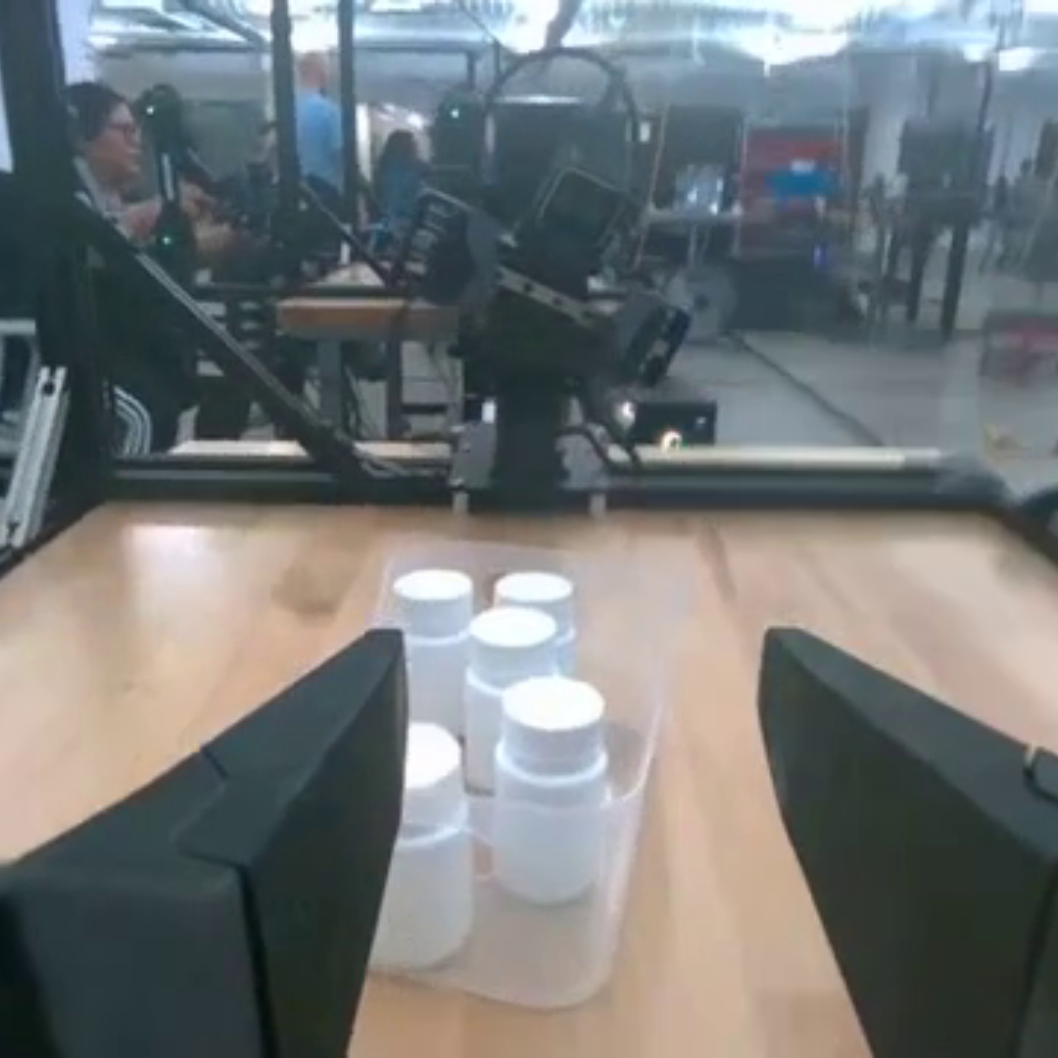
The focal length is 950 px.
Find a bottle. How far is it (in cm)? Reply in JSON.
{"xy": [548, 759], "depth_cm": 32.0}
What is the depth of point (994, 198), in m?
4.279
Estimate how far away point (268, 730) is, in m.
0.077
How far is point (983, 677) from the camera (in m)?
0.504
